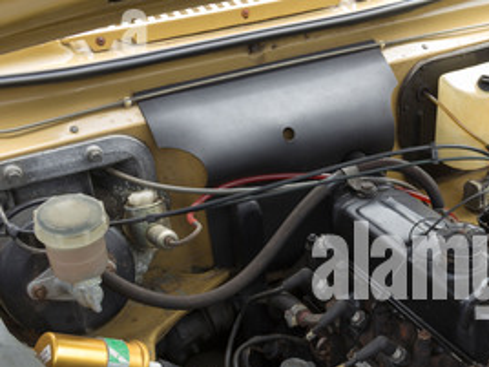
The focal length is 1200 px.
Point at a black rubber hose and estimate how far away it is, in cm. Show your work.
Position in the image: (236, 280)
Edge pixels: (141, 304), (334, 185)
Size in pixels = √((334 − 141)² + (304 − 185)²) = 227 px
Physical size ≈ 31.2 cm
Distance = focal length × physical size / size in pixels = 1200 × 31.2 / 227 = 164.9 cm
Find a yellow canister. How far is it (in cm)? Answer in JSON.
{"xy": [95, 360], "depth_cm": 150.6}
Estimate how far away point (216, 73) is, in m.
1.72
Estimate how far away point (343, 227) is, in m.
1.66
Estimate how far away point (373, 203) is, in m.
1.66
